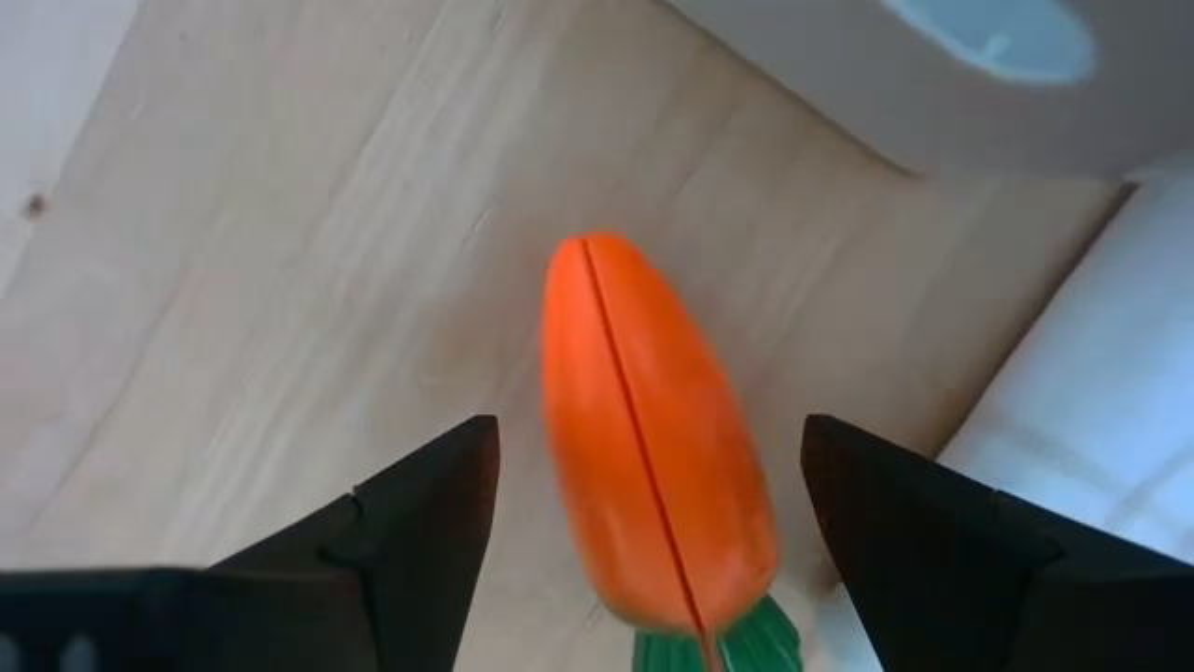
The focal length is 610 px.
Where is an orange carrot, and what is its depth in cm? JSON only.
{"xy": [635, 355], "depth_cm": 10.2}
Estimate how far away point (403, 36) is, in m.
0.118
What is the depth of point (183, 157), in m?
0.119
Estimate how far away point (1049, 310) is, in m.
0.133
